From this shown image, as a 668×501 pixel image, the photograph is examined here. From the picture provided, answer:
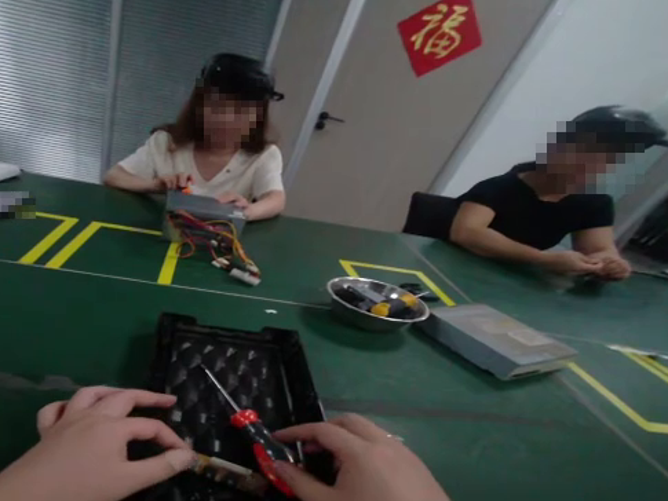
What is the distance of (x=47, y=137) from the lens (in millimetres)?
3084

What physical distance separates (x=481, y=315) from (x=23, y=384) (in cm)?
71.8

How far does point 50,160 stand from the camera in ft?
10.184

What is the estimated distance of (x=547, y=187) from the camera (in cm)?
163.4

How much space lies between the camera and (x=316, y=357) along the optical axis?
557 mm

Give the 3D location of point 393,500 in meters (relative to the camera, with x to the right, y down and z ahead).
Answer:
(0.039, 0.196, 0.238)

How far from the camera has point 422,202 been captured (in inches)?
79.50

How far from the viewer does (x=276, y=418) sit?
1.336ft

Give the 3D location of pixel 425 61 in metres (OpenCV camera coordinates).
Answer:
(0.470, -1.431, 3.179)

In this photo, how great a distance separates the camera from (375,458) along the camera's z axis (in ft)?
0.864

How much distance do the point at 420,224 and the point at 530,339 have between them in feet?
4.083

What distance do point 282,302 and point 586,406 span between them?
0.446 m

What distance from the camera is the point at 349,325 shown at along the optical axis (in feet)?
2.222

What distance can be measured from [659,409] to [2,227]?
1122 mm

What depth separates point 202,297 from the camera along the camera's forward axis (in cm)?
64.1

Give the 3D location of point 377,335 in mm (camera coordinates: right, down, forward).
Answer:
(66, 171, 670)
